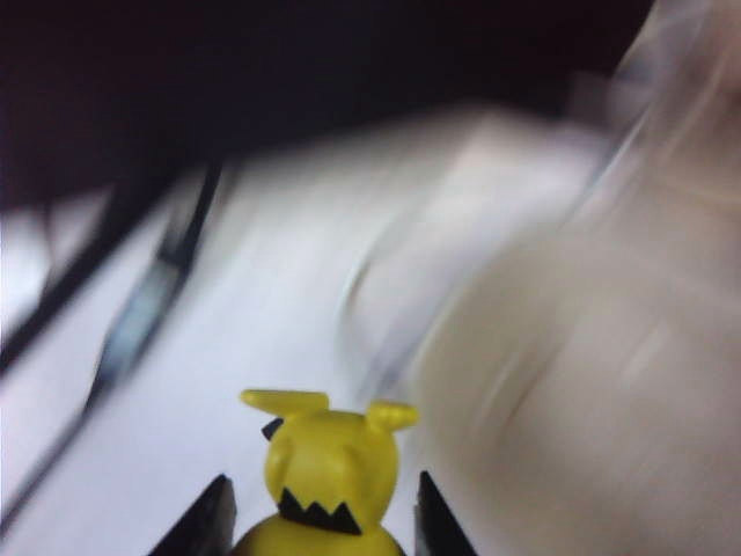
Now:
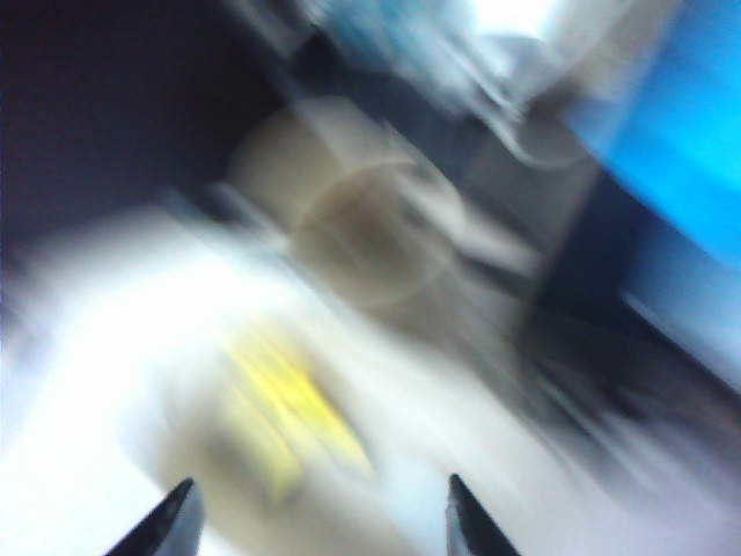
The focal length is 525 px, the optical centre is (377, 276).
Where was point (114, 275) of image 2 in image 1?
[270, 188]
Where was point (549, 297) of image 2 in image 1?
out of view
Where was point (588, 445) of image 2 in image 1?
out of view
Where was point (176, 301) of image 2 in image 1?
[353, 224]
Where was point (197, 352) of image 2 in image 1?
[384, 286]
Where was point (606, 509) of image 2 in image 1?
out of view
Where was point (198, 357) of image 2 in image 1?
[386, 292]
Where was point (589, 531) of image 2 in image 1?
out of view
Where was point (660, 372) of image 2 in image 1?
out of view
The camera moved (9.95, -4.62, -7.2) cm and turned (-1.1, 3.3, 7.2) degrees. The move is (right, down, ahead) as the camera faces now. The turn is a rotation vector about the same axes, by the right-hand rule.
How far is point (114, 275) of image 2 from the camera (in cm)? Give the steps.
Match in image 1: (270, 188)
Lens distortion: small
Corrected for the turn = (270, 188) rotated by (1.1, -3.3, -7.2) degrees = (227, 193)
Disparity in x = 227 - 114 = 113 px
Pixels from centre = 227 - 377 = -150 px
Depth = (focal length * move right - pixels from centre * move ahead) / disparity = (525 * 9.95 - (-150) * (-7.2)) / 113 = (5223.75 - 1080) / 113 = 4143.75 / 113 = 36.7 cm
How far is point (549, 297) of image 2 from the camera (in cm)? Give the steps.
Match in image 1: out of view, so can't triangulate
Depth by eye: about 27.1 cm
